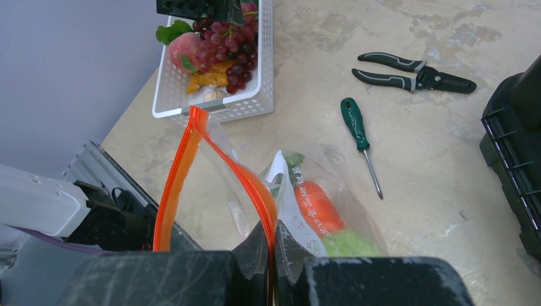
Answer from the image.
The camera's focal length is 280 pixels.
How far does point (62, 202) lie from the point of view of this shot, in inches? Roughly 13.5 inches.
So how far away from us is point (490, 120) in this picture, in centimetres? It's about 27.0 centimetres away.
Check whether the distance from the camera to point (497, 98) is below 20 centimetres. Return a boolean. False
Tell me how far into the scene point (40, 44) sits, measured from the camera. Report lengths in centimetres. About 49.9 centimetres.
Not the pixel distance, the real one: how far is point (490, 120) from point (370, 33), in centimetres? Close to 28.1 centimetres.
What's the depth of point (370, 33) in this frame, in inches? About 18.9 inches from the camera.
